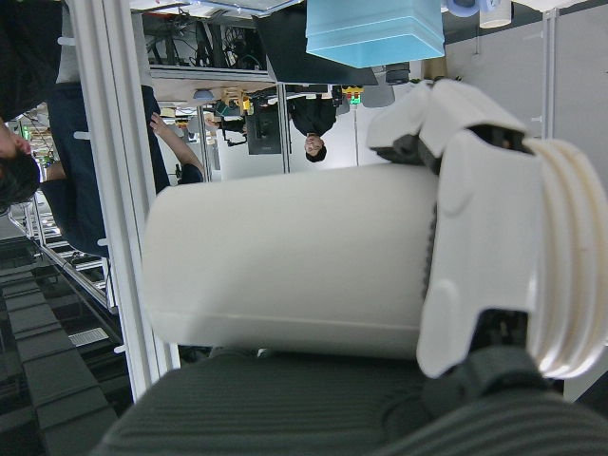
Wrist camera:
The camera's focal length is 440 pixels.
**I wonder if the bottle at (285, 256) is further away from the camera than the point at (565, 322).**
Yes

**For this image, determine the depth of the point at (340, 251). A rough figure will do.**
About 11cm

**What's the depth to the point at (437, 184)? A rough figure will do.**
About 11cm

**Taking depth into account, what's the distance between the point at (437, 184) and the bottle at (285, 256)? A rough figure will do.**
About 4cm

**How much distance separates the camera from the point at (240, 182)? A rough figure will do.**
About 13cm

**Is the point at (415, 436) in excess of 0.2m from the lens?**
No

